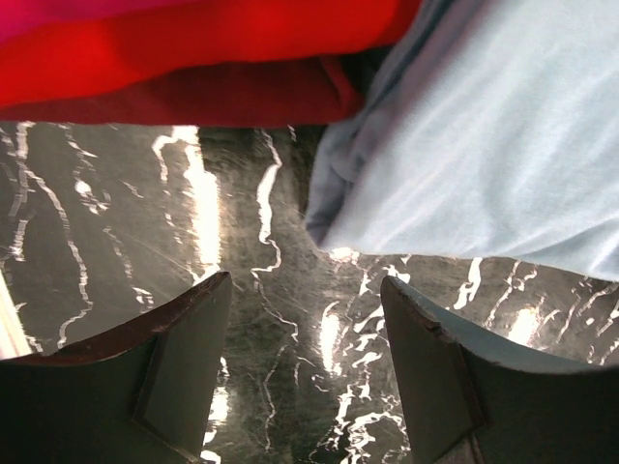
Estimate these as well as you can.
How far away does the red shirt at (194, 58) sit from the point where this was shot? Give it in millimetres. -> About 121mm.
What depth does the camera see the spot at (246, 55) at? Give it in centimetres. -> The depth is 12cm.
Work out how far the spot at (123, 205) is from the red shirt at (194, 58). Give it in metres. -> 0.11m
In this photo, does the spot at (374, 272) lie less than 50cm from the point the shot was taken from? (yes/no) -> yes
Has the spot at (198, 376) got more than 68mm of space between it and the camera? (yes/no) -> yes
